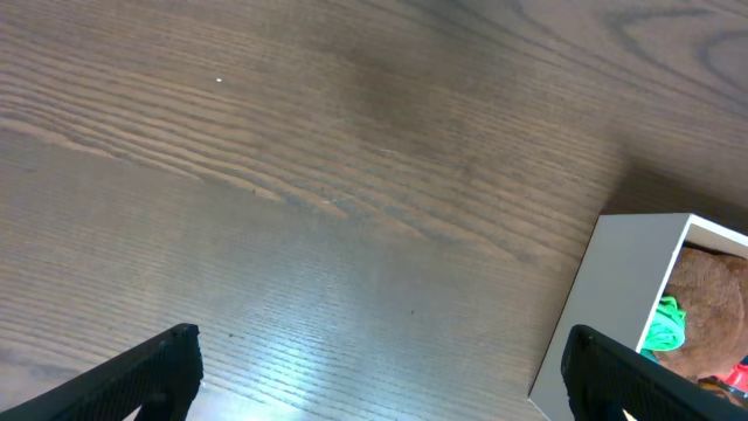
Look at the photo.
container pixel:
[608, 294]
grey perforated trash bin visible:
no
